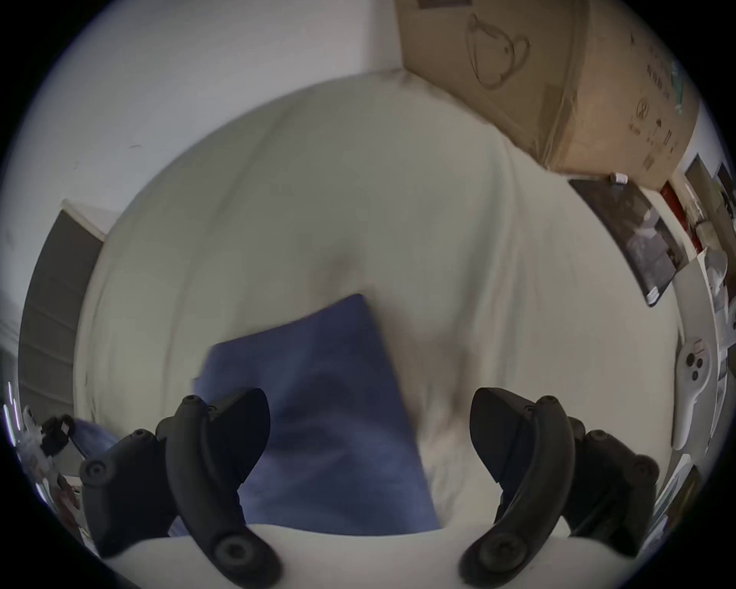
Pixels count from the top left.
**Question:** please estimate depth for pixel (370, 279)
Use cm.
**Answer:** 13.5 cm

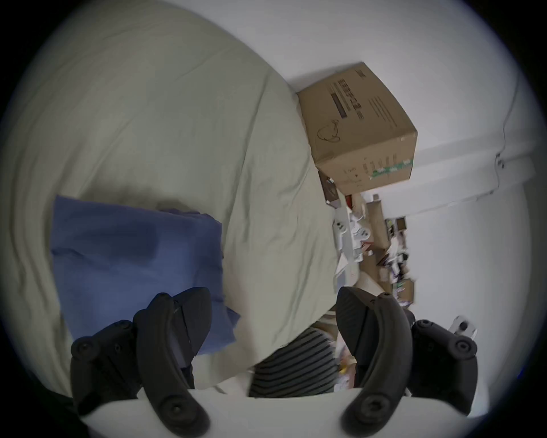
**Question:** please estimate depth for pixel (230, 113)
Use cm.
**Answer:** 31.6 cm

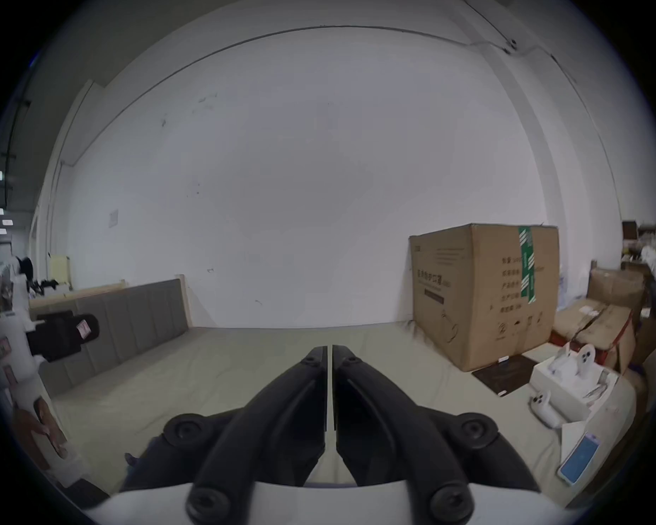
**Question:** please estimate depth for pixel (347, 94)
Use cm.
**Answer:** 107.8 cm

